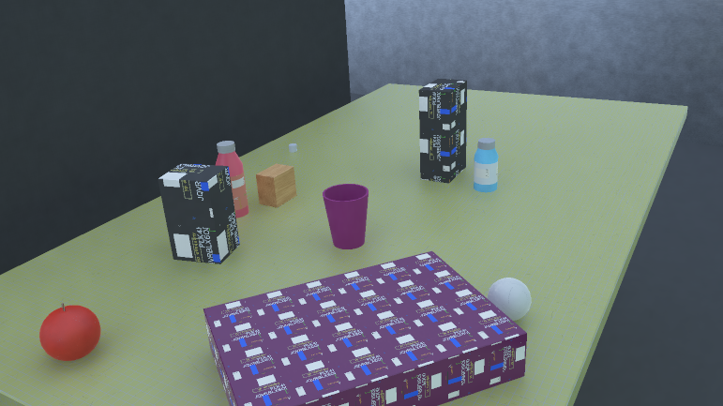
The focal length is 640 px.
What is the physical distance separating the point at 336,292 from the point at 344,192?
27.3 cm

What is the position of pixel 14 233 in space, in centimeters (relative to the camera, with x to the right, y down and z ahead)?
(-62.3, 5.6, 114.5)

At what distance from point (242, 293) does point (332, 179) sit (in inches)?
16.91

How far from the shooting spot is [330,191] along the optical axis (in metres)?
1.00

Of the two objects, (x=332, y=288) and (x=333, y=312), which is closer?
(x=333, y=312)

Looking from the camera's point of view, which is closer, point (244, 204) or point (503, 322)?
point (503, 322)

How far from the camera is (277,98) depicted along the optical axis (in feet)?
5.74

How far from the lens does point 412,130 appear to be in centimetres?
152.9

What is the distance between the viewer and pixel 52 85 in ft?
3.82

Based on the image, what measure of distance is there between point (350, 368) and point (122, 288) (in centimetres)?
43.9

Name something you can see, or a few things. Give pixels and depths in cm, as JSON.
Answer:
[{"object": "cup", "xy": [347, 214], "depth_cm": 96.0}, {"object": "box", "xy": [200, 213], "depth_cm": 94.1}, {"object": "block", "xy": [276, 185], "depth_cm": 113.9}, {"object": "ball", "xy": [510, 297], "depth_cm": 76.9}]

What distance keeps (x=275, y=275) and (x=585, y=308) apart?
42.5 centimetres

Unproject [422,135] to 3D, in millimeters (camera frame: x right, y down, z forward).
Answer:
(114, -126, 1203)

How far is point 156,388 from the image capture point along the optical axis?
2.338ft

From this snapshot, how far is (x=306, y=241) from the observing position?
3.365 ft

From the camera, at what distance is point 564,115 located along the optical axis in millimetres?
1572

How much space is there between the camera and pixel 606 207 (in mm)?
1082

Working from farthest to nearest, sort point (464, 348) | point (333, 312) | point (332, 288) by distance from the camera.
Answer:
point (332, 288) > point (333, 312) > point (464, 348)
